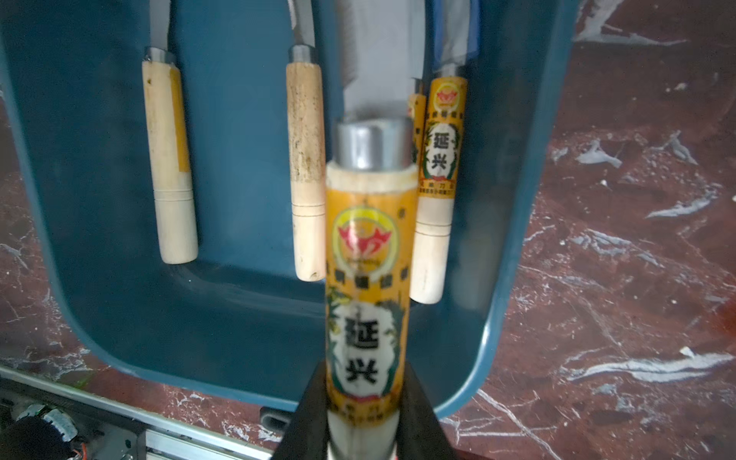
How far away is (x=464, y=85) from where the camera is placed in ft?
0.48

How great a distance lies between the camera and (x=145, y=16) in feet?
0.56

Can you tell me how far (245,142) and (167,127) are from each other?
48 millimetres

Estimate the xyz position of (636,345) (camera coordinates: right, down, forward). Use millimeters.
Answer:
(197, 80, 185)

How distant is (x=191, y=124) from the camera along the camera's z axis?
188 mm

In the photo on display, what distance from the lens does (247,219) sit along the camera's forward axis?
199mm

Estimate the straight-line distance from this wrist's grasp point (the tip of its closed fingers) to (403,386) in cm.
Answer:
3.0

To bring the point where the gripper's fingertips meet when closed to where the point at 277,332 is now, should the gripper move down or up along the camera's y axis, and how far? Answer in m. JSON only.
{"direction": "down", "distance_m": 0.022}

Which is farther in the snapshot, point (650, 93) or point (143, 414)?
point (143, 414)

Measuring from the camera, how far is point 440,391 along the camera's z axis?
13.8cm

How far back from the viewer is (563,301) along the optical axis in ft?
0.61

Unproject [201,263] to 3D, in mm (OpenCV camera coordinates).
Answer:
(-132, 28, 213)

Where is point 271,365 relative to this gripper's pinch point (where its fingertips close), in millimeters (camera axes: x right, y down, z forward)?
(-59, 32, 69)

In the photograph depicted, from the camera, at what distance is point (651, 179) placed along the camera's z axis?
0.16 meters

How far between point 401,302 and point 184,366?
0.546 feet

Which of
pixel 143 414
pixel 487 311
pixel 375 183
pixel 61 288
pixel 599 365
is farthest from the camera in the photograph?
pixel 143 414

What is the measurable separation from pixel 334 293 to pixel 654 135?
21.6cm

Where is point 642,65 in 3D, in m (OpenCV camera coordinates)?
(0.162, -0.087, 0.149)

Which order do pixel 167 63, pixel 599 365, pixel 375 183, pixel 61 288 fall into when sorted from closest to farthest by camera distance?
pixel 375 183 → pixel 61 288 → pixel 167 63 → pixel 599 365

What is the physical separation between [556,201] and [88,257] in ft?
0.98

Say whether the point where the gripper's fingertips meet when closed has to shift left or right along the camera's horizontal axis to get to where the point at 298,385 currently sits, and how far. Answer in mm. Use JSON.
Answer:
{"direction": "left", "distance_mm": 39}

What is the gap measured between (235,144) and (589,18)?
0.760 feet

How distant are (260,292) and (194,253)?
5.5 cm

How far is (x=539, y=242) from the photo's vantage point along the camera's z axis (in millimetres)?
178

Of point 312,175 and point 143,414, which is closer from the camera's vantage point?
point 312,175

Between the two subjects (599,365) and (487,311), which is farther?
(599,365)

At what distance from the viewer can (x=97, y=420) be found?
26.8cm
